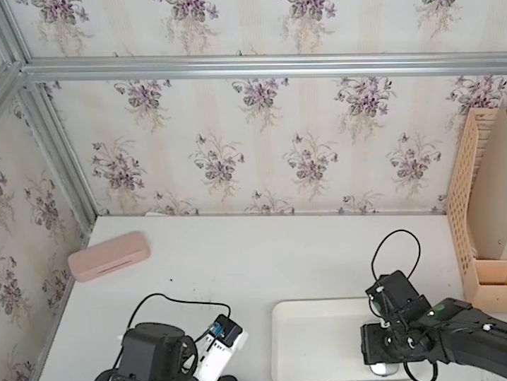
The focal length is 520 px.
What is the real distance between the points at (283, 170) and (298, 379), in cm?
48.4
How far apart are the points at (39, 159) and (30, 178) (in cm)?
6.6
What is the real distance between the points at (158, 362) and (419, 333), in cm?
33.0
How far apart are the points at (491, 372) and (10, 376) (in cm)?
84.9
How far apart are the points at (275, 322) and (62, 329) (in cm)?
43.0
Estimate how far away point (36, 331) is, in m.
1.024
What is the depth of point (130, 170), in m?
1.178
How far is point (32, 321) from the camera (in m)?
1.022
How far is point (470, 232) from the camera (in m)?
1.205
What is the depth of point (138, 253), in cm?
112.5
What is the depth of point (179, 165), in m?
1.176
